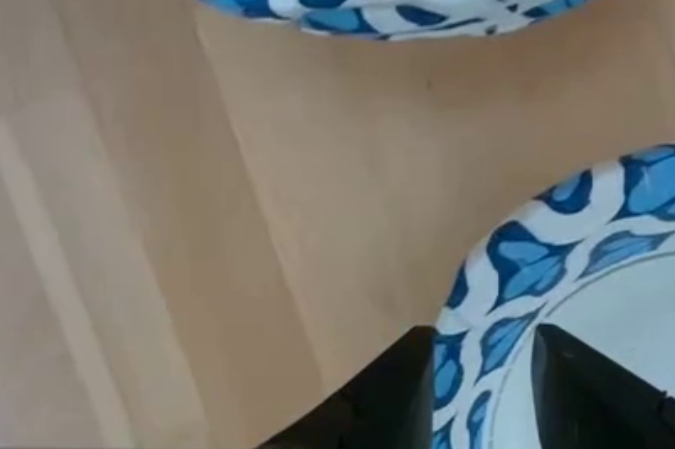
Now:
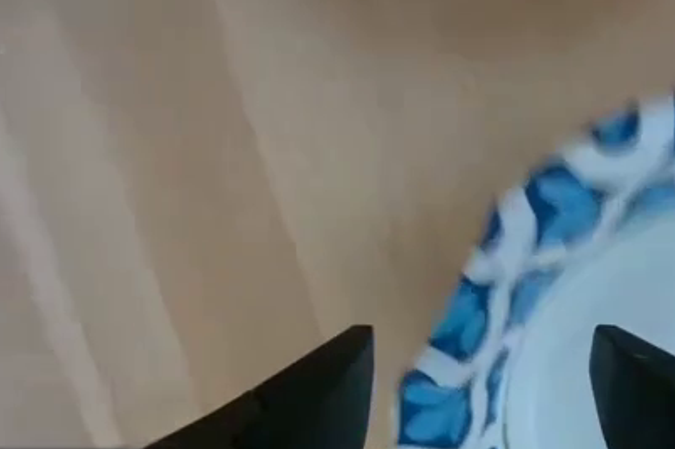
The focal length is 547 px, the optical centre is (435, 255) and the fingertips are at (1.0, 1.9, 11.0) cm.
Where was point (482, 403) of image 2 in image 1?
[464, 442]
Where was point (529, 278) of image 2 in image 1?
[499, 325]
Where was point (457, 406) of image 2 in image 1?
[436, 448]
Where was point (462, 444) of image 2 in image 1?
out of view
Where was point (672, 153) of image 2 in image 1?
[623, 208]
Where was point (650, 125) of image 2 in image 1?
[600, 184]
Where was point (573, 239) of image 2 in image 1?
[537, 289]
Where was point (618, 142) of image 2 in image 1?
[572, 200]
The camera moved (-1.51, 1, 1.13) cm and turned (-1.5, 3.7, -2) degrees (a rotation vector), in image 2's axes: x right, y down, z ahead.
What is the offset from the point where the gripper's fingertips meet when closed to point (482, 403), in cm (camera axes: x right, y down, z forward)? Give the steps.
In image 1: (464, 442)
Lens distortion: small
Corrected for the turn = (464, 442) rotated by (1.5, -3.7, 2) degrees = (422, 426)
Parallax in x = 422 - 482 = -60 px
Pixels from centre = 422 - 435 = -13 px
Depth = (focal length · move right - pixels from centre · move ahead) / parallax = (547 · (-1.51) - (-13) · 1.13) / (-60) = (-825.97 - (-14.69)) / (-60) = -811.28 / (-60) = 13.5 cm
Right of the camera = (x - centre x) · depth / focal length = (482 - 435) · 13.5 / 547 = 1.2 cm
Down from the camera = (y - centre y) · depth / focal length = (403 - 255) · 13.5 / 547 = 3.7 cm
From the fingertips = (right, down, depth) - fingertips = (1.2, 3.7, 13.5) - (1.0, 1.9, 11.0) = (0.2, 1.8, 2.5) cm
Would closing now pinch that exact spot? no
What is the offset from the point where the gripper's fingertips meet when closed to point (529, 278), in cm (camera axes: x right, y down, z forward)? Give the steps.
In image 1: (499, 325)
Lens distortion: small
Corrected for the turn = (499, 325) rotated by (1.5, -3.7, 2) degrees = (461, 312)
Parallax in x = 461 - 529 = -68 px
Pixels from centre = 461 - 435 = 26 px
Depth = (focal length · move right - pixels from centre · move ahead) / parallax = (547 · (-1.51) - 26 · 1.13) / (-68) = (-825.97 - 29.38) / (-68) = -855.35 / (-68) = 12.6 cm
Right of the camera = (x - centre x) · depth / focal length = (529 - 435) · 12.6 / 547 = 2.2 cm
Down from the camera = (y - centre y) · depth / focal length = (278 - 255) · 12.6 / 547 = 0.5 cm
From the fingertips = (right, down, depth) - fingertips = (2.2, 0.5, 12.6) - (1.0, 1.9, 11.0) = (1.2, -1.4, 1.6) cm
Would closing now pinch that exact spot? no
